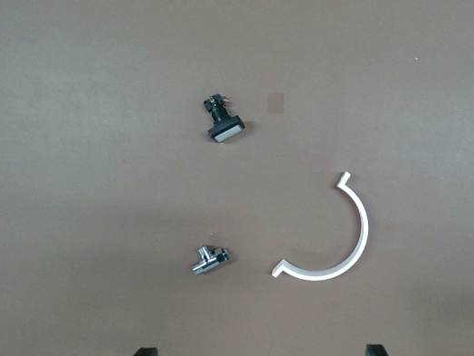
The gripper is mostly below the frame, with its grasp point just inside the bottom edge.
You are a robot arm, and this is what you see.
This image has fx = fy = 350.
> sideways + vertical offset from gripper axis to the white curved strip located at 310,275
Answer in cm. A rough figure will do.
Move 5cm to the right and 6cm down.
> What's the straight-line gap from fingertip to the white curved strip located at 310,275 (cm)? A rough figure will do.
About 39cm straight-line.
